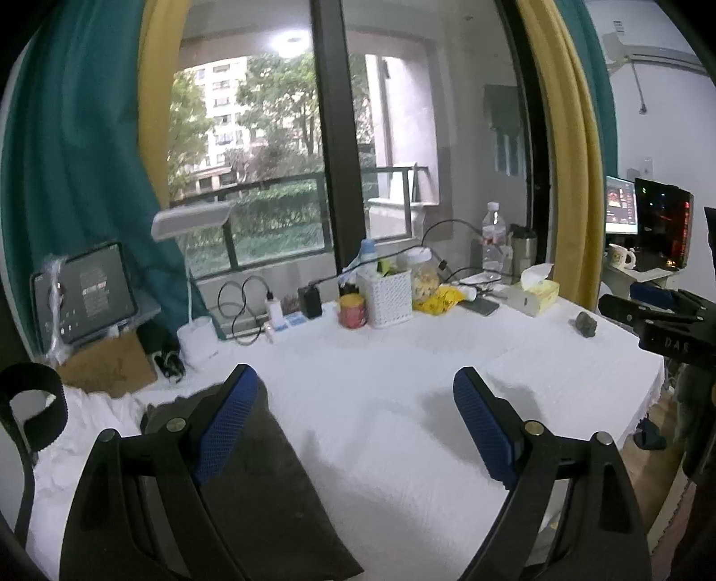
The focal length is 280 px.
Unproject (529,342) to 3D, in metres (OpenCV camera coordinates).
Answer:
(0.341, 0.093, 0.458)

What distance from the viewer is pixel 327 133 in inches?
22.53

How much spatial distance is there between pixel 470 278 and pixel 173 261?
0.762 meters

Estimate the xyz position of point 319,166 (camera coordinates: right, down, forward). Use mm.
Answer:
(-90, -323, 631)

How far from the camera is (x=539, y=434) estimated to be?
6.3 centimetres

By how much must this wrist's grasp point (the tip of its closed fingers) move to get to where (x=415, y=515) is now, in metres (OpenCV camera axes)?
(0.063, 0.200, 0.086)

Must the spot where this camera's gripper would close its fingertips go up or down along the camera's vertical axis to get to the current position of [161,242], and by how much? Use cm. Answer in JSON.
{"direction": "up", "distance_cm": 13.5}

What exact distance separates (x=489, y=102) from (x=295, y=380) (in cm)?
104.1

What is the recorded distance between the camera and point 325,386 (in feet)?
1.436

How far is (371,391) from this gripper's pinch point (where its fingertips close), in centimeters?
31.2

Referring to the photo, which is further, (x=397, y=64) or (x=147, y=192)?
(x=397, y=64)

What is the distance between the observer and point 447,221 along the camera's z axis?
774 mm

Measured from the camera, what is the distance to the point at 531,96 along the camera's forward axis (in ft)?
2.290

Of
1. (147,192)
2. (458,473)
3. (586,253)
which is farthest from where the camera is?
(586,253)

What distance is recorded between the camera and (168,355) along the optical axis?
48.5cm

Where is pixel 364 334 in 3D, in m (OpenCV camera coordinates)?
(0.019, 0.082, 0.581)

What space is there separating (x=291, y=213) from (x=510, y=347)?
577 mm

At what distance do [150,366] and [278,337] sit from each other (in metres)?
0.291

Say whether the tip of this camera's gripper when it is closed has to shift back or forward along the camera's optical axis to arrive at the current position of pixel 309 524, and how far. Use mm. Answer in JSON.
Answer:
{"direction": "forward", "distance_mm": 75}

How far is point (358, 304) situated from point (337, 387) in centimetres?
21.1

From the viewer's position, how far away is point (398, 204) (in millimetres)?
709

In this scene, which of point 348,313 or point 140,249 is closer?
point 140,249

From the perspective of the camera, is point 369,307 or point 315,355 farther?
point 369,307

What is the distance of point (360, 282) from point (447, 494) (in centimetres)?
45.7

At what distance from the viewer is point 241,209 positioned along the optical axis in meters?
0.594

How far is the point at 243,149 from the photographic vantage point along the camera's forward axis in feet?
1.784

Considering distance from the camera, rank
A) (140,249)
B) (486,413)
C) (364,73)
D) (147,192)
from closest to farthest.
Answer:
(486,413), (147,192), (140,249), (364,73)
